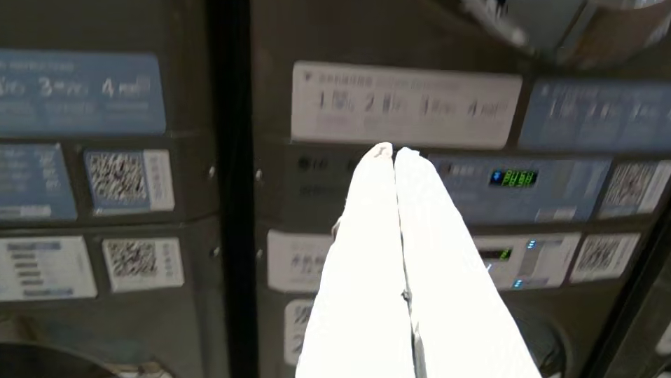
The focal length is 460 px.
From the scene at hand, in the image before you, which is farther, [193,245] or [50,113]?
[193,245]

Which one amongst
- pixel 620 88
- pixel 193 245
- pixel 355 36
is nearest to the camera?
pixel 355 36

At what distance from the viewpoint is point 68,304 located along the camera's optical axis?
697 millimetres

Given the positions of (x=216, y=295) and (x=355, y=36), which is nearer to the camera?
(x=355, y=36)

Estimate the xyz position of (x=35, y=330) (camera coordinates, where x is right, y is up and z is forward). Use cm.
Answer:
(-46.8, -22.0, 72.1)

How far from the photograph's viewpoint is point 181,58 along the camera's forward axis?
1.778ft

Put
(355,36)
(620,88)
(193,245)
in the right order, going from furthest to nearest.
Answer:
(193,245) → (620,88) → (355,36)

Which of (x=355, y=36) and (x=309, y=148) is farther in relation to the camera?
(x=309, y=148)

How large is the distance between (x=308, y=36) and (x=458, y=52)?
0.178m

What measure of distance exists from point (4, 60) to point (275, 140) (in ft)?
1.007

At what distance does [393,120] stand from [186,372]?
574 mm

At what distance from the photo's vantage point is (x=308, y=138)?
1.932 feet

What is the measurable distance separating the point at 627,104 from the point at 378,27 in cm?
36.0

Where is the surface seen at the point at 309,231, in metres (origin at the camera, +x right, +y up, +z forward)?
(-0.038, -0.061, 0.664)

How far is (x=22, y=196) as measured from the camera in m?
0.593

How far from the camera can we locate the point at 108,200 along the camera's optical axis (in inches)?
24.21

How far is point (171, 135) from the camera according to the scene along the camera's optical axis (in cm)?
58.3

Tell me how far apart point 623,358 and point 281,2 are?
930 millimetres

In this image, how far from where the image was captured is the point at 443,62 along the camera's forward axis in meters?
0.546

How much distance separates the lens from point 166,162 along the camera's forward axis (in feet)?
1.969

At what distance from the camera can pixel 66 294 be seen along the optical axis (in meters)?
0.685

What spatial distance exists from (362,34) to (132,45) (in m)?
0.259

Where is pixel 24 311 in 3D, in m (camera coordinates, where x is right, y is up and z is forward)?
(-0.466, -0.183, 0.695)
